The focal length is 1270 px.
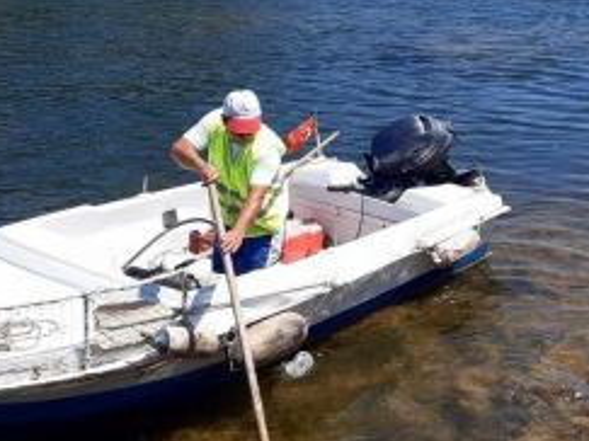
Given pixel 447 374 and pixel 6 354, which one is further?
pixel 447 374

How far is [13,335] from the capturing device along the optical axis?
883cm

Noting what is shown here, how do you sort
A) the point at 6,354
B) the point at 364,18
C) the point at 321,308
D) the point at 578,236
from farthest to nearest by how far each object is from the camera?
1. the point at 364,18
2. the point at 578,236
3. the point at 321,308
4. the point at 6,354

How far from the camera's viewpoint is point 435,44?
26101 mm

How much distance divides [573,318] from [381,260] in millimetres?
1996

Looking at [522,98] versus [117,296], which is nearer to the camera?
[117,296]

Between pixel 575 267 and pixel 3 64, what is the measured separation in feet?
49.8

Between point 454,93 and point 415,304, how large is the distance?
31.7ft

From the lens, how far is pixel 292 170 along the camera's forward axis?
36.3 feet

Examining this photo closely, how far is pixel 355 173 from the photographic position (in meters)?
12.6

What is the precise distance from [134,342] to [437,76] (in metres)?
14.7

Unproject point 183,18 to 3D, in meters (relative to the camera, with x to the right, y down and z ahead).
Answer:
(-2.73, -4.96, 30.85)

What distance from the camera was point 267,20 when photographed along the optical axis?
30.1 meters

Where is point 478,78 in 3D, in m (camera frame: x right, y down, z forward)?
(3.23, -2.49, 22.22)

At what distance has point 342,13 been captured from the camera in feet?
102

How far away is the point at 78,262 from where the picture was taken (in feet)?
32.6

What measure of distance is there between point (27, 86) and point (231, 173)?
44.3ft

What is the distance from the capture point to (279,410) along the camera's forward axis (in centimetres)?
995

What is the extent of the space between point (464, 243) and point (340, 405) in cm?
248

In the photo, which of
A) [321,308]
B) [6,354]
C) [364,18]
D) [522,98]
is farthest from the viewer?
[364,18]

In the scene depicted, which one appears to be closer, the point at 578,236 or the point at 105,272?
the point at 105,272

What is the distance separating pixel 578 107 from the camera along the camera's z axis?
19537mm

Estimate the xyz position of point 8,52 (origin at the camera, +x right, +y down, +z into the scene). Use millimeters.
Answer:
(-5973, -3517, 26257)
